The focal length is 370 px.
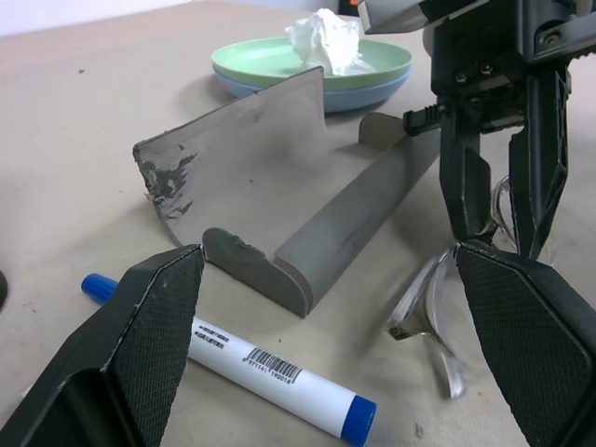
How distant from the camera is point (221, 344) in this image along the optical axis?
11.9cm

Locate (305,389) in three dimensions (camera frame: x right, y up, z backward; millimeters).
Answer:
(2, -48, -106)

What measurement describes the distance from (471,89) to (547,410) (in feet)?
0.44

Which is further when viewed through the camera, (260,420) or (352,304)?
(352,304)

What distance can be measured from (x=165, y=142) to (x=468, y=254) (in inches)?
4.81

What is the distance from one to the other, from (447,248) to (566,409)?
0.377ft

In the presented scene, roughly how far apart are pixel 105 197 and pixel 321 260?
135mm

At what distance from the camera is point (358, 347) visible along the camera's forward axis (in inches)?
5.26

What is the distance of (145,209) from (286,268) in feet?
0.33

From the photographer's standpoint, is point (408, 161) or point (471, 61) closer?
point (471, 61)

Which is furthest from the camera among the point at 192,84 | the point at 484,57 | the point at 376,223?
the point at 192,84

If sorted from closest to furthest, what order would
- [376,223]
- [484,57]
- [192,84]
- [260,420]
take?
1. [260,420]
2. [484,57]
3. [376,223]
4. [192,84]

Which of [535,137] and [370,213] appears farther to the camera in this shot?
[370,213]

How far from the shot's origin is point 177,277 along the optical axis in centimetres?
8.3

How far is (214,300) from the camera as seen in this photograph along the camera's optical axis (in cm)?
15.0

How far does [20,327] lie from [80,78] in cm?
32.5

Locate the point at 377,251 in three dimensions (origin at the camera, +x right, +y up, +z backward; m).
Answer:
(0.038, -0.012, -0.173)

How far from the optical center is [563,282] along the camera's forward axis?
7.1 centimetres

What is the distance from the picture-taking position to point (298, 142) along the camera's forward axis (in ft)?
0.77

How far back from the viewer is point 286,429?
110mm

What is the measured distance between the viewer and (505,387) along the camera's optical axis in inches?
3.11

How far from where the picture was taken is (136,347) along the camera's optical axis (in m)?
0.06

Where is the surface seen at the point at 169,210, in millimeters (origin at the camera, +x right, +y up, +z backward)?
(-58, 7, -167)
